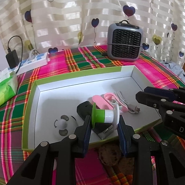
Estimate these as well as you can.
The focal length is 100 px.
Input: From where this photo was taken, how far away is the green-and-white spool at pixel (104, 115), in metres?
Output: About 0.107 m.
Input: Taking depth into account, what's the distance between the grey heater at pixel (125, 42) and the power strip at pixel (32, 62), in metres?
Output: About 0.326 m.
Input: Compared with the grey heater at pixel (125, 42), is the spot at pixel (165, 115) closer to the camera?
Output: Yes.
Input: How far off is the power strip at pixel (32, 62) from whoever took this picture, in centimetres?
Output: About 28.8 cm.
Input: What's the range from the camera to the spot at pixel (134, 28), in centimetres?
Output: About 22.5 cm.
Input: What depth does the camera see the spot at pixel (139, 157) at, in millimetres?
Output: About 51 mm.
